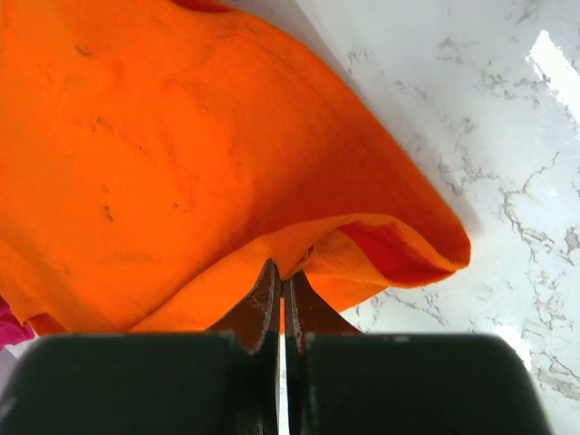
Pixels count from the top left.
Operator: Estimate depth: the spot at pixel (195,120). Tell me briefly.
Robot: 216 mm from the camera.
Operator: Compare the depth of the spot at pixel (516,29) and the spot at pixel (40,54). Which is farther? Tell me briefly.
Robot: The spot at pixel (40,54), it's more distant.
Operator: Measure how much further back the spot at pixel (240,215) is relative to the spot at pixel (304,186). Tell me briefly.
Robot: About 36 mm.
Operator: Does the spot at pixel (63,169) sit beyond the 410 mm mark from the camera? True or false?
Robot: false
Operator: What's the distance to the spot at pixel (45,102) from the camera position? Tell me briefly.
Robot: I'd say 270 mm.
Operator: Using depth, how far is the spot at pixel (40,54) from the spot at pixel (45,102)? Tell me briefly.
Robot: About 38 mm.
